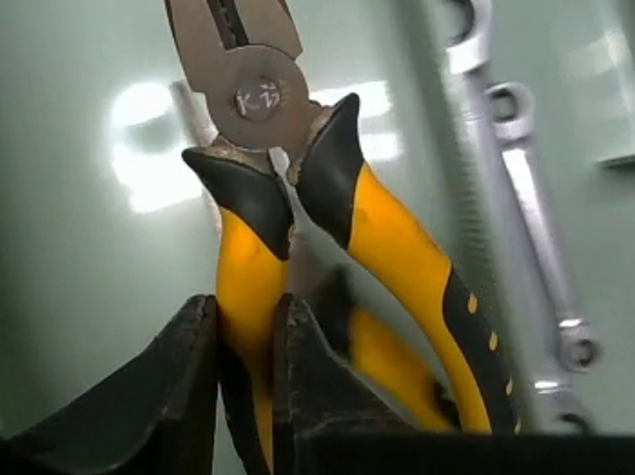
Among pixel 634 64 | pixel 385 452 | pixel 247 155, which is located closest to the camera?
pixel 385 452

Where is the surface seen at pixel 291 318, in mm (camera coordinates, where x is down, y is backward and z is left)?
(14, -127, 5)

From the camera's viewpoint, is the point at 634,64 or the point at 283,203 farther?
the point at 634,64

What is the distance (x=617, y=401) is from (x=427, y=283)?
0.238m

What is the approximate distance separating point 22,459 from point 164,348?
6.8cm

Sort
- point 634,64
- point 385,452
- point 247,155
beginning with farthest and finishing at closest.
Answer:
point 634,64 → point 247,155 → point 385,452

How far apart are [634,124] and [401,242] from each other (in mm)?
243

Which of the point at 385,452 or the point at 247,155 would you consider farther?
the point at 247,155

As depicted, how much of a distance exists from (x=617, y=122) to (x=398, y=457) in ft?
1.111

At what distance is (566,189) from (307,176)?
0.239m

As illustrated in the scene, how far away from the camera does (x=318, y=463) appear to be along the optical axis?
0.041m

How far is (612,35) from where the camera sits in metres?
0.337

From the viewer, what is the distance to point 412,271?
14.3cm

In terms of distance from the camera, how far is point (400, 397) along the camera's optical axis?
0.188m

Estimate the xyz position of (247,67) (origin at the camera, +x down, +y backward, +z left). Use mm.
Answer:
(-29, -123, 12)

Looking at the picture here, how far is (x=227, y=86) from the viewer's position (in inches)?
4.87

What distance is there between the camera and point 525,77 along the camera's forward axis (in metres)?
0.336

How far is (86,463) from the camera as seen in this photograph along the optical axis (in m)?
0.065

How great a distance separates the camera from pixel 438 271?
14.5 cm

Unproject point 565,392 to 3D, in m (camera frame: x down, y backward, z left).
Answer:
(0.072, -0.338, -0.115)

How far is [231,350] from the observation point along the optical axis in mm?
140

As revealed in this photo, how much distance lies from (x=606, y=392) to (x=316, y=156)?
26.5 cm
